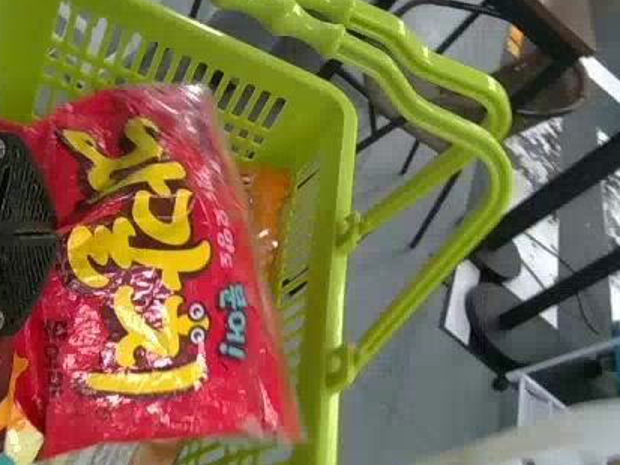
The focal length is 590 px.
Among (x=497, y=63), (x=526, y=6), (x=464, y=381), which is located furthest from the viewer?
(x=497, y=63)

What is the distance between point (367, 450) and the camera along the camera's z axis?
154.1 cm

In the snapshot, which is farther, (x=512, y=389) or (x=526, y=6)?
(x=512, y=389)

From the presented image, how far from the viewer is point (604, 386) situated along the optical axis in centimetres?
237.3

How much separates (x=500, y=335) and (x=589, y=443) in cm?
194.2

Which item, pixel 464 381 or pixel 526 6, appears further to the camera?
pixel 464 381

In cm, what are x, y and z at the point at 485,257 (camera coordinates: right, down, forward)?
(65.6, 9.4, 230.1)

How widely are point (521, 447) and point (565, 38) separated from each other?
980 millimetres

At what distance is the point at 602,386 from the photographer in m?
2.366

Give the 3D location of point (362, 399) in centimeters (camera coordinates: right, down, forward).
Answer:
(13.9, 45.6, 162.6)

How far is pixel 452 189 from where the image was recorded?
257.9 cm

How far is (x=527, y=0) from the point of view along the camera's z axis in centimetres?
104.5

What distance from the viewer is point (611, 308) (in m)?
2.755

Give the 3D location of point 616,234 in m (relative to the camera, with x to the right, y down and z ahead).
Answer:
(1.585, 0.012, 3.224)

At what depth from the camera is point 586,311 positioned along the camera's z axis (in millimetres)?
2605

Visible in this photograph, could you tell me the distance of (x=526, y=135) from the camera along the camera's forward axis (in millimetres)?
3244

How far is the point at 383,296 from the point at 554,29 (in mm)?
1050

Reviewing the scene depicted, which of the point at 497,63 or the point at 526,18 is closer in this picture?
the point at 526,18

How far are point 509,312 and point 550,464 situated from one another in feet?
6.474

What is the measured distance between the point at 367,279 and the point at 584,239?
1571 millimetres

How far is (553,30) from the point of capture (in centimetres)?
105.5

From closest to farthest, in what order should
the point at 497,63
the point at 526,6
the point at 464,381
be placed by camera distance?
1. the point at 526,6
2. the point at 464,381
3. the point at 497,63

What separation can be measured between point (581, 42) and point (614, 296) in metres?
2.111
